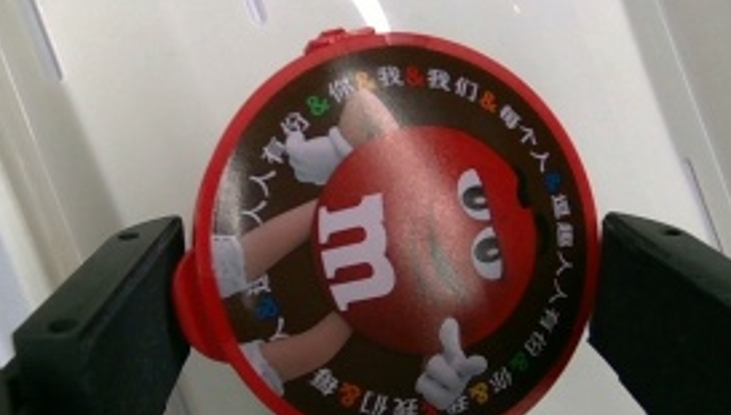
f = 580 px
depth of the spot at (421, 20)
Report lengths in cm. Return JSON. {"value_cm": 17.5}
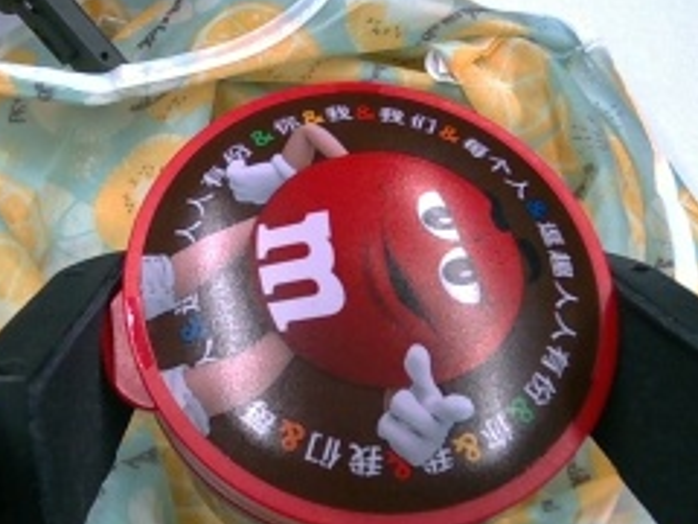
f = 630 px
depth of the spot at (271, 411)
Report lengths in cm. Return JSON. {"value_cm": 7.6}
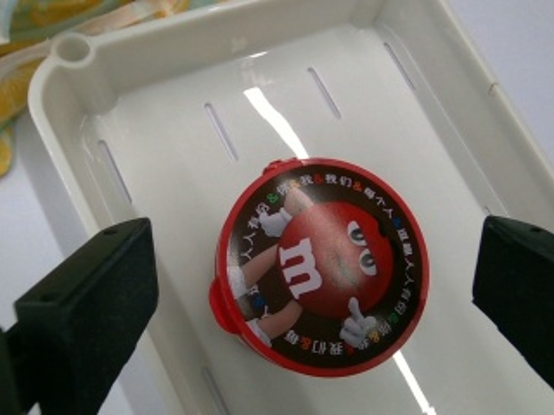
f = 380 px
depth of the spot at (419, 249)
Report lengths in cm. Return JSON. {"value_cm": 11.7}
